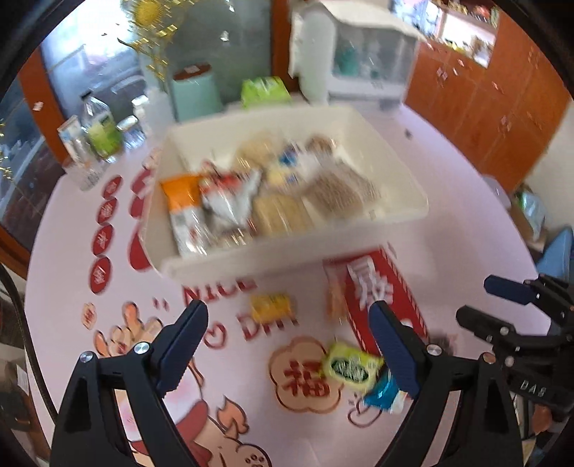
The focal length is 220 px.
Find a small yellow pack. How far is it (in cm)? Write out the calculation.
Pixel: (270, 306)
Endpoints: (249, 310), (293, 308)
Apparent size = √((293 - 249)² + (310 - 308)²) = 44 px
Physical size ≈ 4.6 cm
Depth = focal length × physical size / apparent size = 220 × 4.6 / 44 = 23.0 cm
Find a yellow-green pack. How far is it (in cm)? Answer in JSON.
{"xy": [350, 366], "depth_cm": 19.5}
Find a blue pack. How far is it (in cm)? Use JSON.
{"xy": [382, 393], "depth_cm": 17.5}
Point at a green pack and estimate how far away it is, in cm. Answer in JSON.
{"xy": [264, 92], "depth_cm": 38.3}
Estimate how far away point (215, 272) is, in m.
0.217
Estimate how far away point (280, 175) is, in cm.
26.6
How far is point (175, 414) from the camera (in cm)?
17.2
